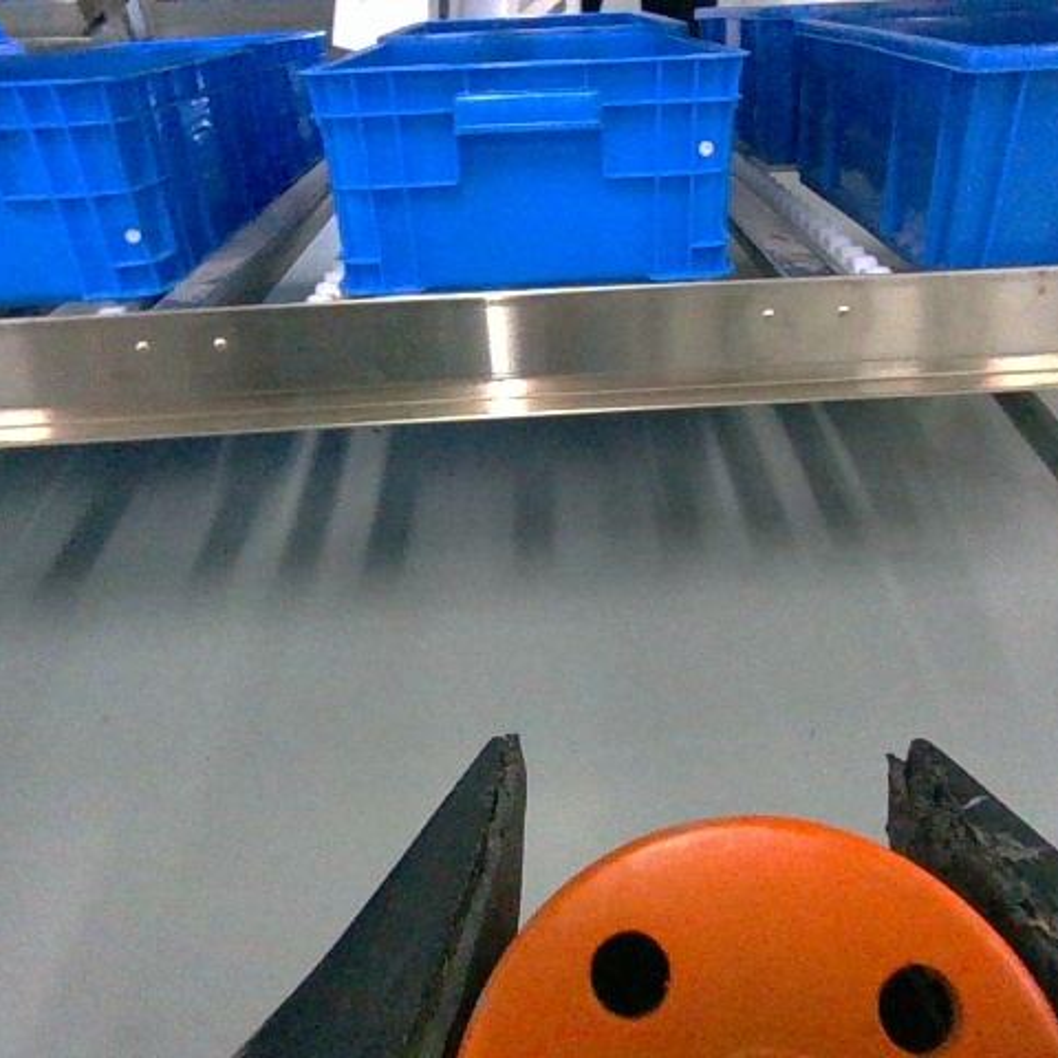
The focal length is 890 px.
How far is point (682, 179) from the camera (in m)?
0.68
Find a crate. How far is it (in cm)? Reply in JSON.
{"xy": [558, 155], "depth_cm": 66.0}
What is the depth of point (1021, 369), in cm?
71.7
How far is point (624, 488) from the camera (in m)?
1.12
